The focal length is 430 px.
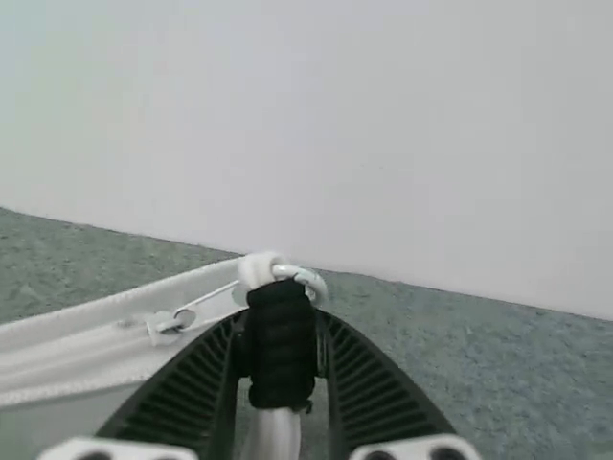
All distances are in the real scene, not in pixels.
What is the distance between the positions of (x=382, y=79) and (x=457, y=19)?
76mm

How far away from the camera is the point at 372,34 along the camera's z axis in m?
0.374

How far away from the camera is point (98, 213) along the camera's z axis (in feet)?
1.468

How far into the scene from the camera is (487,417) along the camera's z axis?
33.2cm

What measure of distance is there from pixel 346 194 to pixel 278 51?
0.491ft

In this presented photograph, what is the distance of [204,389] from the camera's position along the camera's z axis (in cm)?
9.4

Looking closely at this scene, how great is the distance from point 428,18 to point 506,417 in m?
0.328

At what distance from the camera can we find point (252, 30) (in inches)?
14.82

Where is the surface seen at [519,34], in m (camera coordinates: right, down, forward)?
(0.172, -0.164, 0.364)

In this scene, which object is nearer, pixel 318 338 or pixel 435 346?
pixel 318 338

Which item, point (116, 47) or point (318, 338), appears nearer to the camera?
point (318, 338)

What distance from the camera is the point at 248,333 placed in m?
0.118

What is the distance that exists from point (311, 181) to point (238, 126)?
0.293 feet

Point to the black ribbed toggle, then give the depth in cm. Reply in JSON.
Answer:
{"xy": [280, 337], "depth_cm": 11.7}

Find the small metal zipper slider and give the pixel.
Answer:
[168,325]

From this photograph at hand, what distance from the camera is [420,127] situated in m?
0.408

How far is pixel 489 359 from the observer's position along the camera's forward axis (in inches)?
15.34

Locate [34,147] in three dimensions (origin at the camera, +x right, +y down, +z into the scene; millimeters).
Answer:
(-267, -80, 413)
